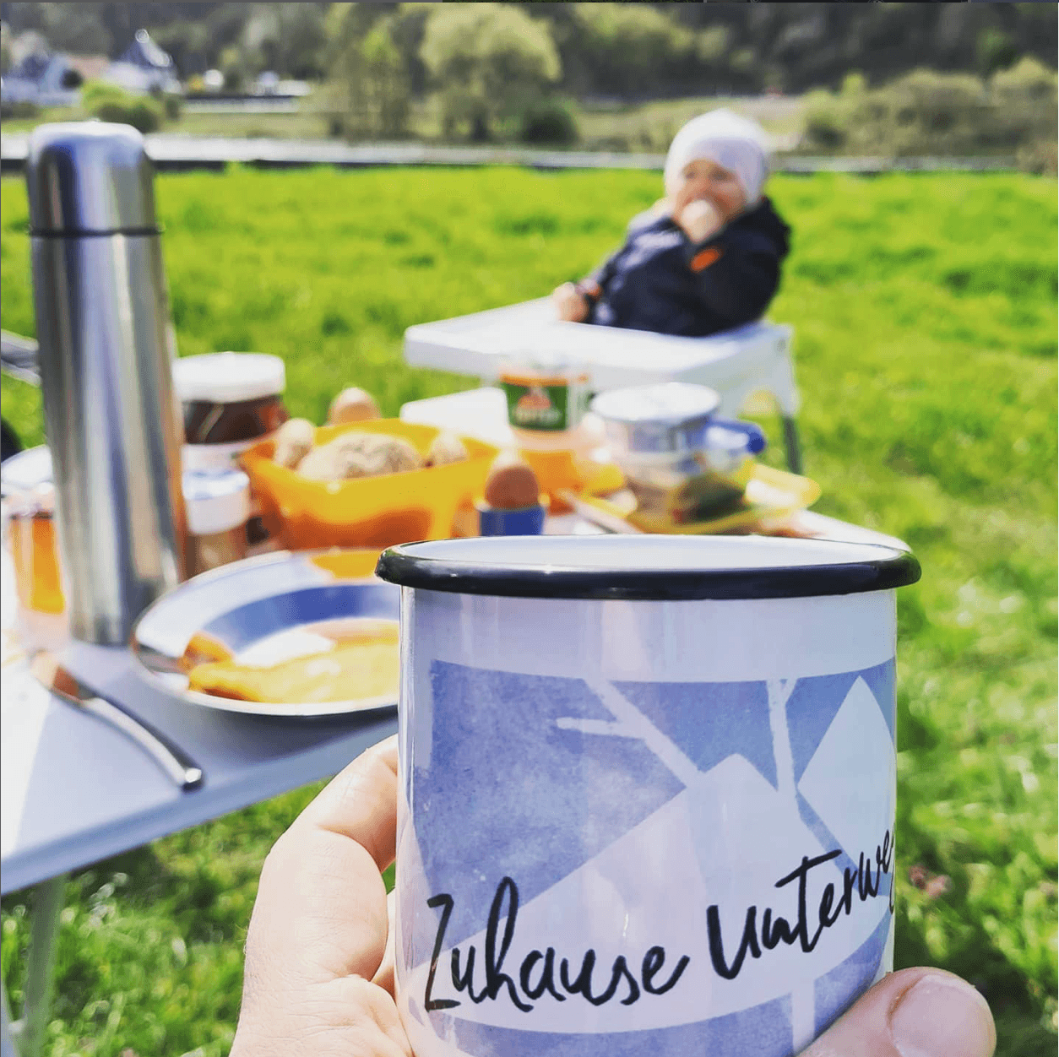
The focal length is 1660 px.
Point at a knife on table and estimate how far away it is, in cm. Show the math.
Pixel: (117, 720)
Edge pixels: (33, 658), (200, 779)
Apparent span = sqrt((200 - 33)^2 + (779 - 658)^2) = 206 px
True span ≈ 12.3 cm
Depth = focal length * true span / apparent span = 1660 * 12.3 / 206 = 99.1 cm
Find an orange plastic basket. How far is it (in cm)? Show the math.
Pixel: (370, 495)
Edge pixels: (262, 503), (484, 482)
Apparent span = sqrt((484 - 262)^2 + (503 - 482)^2) = 223 px
True span ≈ 16.1 cm
Depth = focal length * true span / apparent span = 1660 * 16.1 / 223 = 119.8 cm
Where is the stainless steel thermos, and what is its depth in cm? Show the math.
Pixel: (106, 371)
Edge pixels: (84, 121), (123, 643)
Apparent span = sqrt((123 - 84)^2 + (643 - 121)^2) = 523 px
True span ≈ 32.5 cm
Depth = focal length * true span / apparent span = 1660 * 32.5 / 523 = 103.2 cm
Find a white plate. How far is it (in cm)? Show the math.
Pixel: (263, 625)
Edge pixels: (133, 640), (399, 608)
Apparent span = sqrt((399 - 133)^2 + (640 - 608)^2) = 268 px
True span ≈ 17.6 cm
Depth = focal length * true span / apparent span = 1660 * 17.6 / 268 = 109.0 cm
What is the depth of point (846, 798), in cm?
65.8
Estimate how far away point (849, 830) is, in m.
0.66
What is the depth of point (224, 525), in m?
1.16
